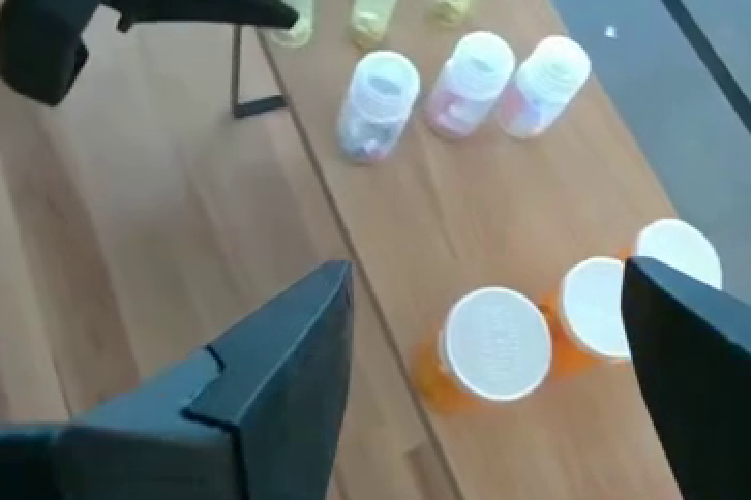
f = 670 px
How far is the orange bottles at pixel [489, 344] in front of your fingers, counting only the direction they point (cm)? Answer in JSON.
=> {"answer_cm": 13.0}
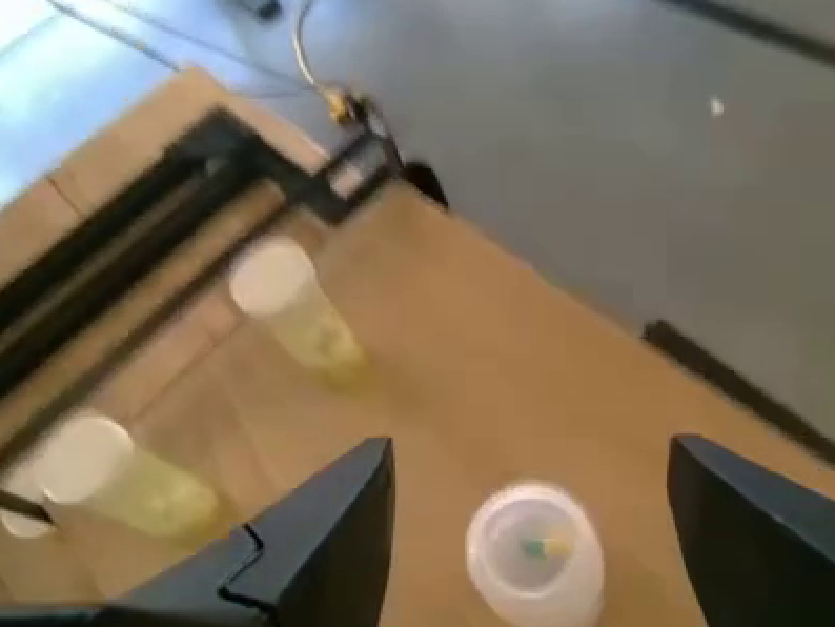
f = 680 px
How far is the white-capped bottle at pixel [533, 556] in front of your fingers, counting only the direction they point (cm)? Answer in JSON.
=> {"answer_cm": 8.6}
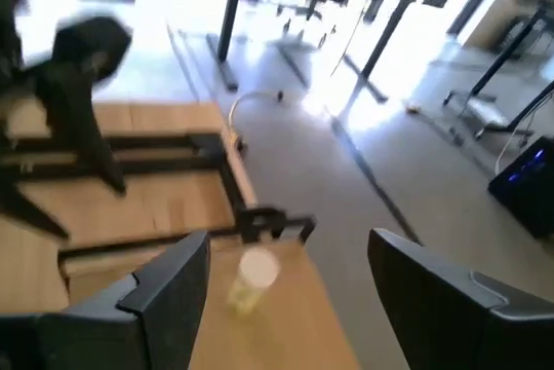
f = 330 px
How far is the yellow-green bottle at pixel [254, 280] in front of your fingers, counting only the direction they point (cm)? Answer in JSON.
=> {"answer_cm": 8.3}
